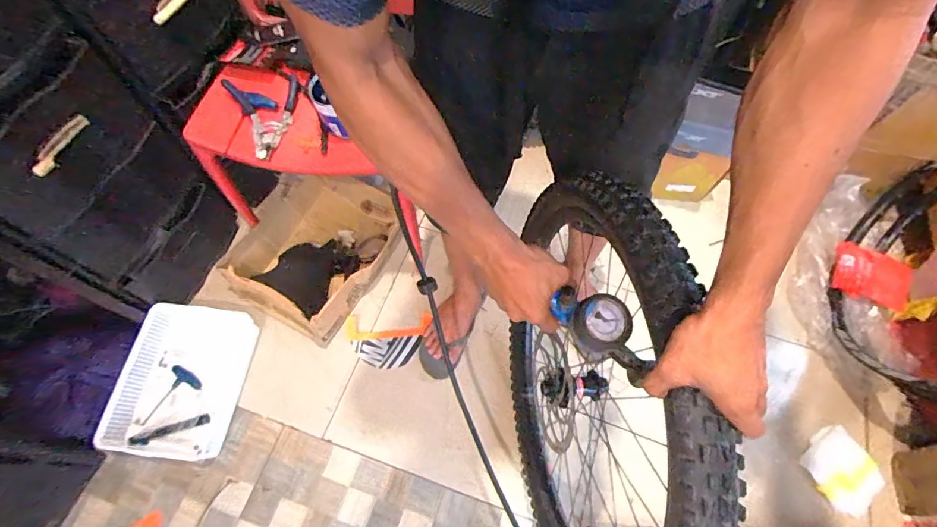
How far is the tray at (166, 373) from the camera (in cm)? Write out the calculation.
Edge pixels: (205, 306), (152, 457)
Actual size: about 37.2 cm
Apparent size = sqrt((205 - 152)^2 + (457 - 306)^2) = 160 px
Focal length: about 440 px
Distance from the camera = focal length * actual size / apparent size = 440 * 37.2 / 160 = 102.3 cm
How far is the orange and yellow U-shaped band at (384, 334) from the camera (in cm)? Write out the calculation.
Edge pixels: (344, 327), (430, 324)
Actual size: about 22.1 cm
Apparent size = sqrt((430 - 344)^2 + (327 - 324)^2) = 86 px
Distance from the camera = focal length * actual size / apparent size = 440 * 22.1 / 86 = 113.1 cm
